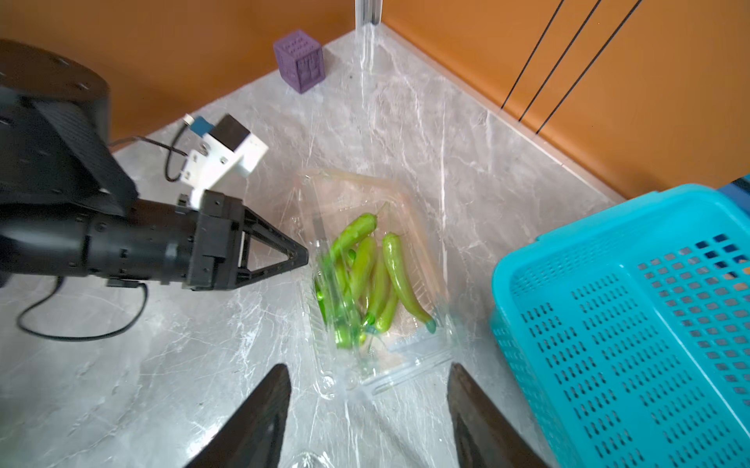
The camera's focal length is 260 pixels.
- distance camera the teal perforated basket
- 30 centimeters
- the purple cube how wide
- 8 centimeters
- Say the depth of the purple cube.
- 41 centimeters
